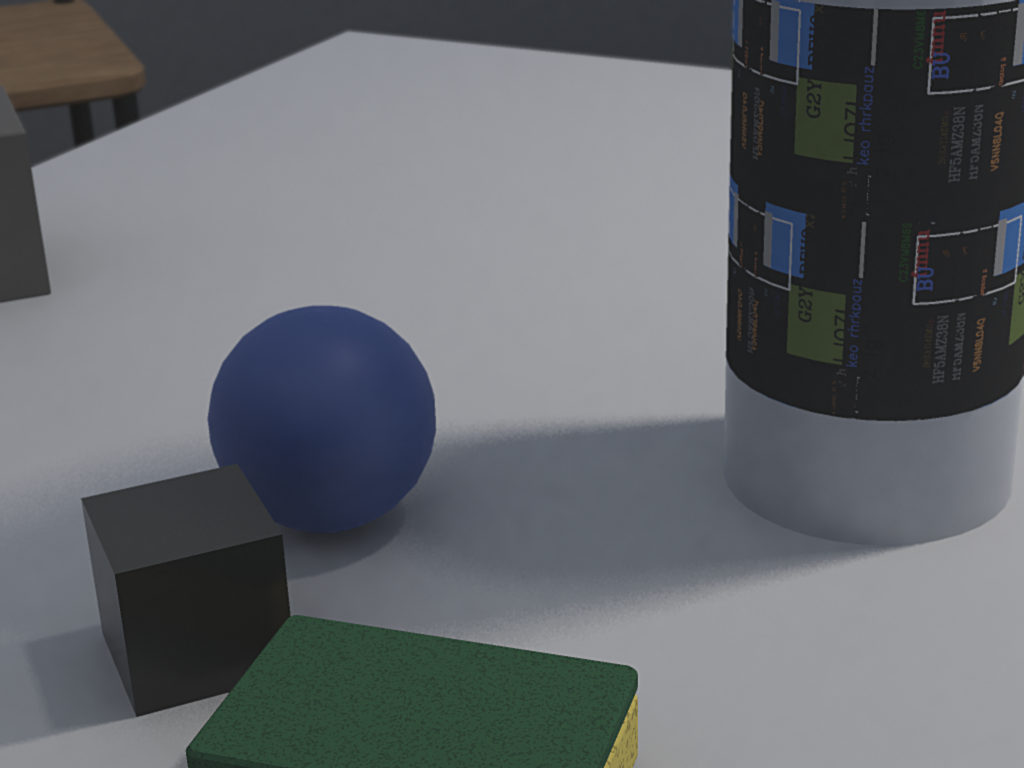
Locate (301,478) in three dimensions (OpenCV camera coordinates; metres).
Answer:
(-0.058, 0.026, 0.483)

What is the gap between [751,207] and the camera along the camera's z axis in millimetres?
485

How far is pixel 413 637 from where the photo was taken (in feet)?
1.377

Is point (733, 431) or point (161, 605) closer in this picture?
point (161, 605)

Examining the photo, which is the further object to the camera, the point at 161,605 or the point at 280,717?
the point at 161,605

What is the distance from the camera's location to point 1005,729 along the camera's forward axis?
1.384ft

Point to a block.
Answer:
(185, 584)

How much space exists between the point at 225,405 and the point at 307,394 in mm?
27

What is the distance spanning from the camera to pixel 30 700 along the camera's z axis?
446 mm

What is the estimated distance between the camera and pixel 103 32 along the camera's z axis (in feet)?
7.002

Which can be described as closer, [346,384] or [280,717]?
[280,717]

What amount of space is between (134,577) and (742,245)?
193mm

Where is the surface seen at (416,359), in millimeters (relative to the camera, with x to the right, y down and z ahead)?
(-28, -7, 506)

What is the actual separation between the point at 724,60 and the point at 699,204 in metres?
2.975

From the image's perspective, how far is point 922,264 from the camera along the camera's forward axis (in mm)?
464

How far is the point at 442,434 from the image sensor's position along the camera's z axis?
0.574 meters

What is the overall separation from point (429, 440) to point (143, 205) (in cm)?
33.6

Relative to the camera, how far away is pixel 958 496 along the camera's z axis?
499mm
